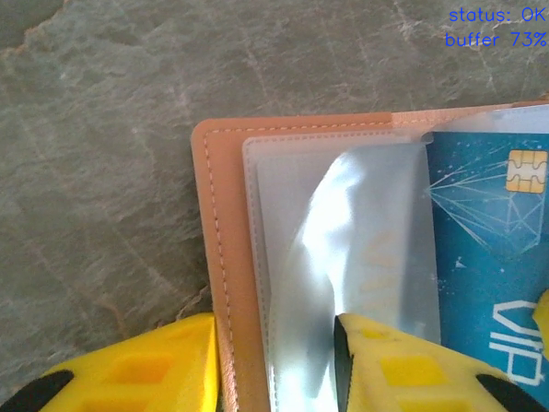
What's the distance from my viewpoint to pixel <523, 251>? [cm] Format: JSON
{"estimate_cm": 9.2}

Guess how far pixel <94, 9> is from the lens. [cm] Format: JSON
{"estimate_cm": 8.8}

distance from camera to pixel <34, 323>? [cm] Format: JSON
{"estimate_cm": 8.4}

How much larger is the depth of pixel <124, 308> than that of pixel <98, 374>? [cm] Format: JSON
{"estimate_cm": 2.3}

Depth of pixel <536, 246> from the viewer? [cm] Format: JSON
{"estimate_cm": 9.1}

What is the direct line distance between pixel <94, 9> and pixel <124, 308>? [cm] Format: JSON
{"estimate_cm": 7.4}

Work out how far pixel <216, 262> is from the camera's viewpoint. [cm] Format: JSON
{"estimate_cm": 9.2}

